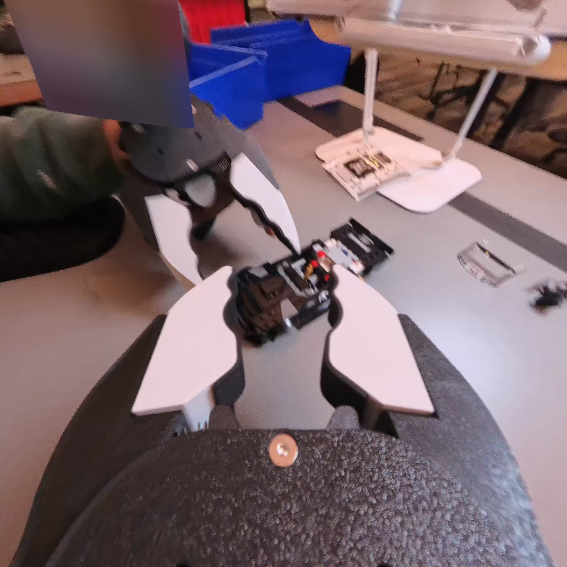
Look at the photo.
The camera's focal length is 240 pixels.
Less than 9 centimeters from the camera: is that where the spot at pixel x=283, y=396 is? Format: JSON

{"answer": false}

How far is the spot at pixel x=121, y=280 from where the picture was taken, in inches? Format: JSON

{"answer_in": 10.3}

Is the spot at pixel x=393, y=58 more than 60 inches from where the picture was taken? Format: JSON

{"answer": true}

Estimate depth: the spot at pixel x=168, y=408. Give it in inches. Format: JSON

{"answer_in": 2.4}

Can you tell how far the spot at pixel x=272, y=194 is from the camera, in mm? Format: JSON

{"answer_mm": 201}

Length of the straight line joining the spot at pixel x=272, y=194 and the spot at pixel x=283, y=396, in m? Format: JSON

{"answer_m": 0.166}

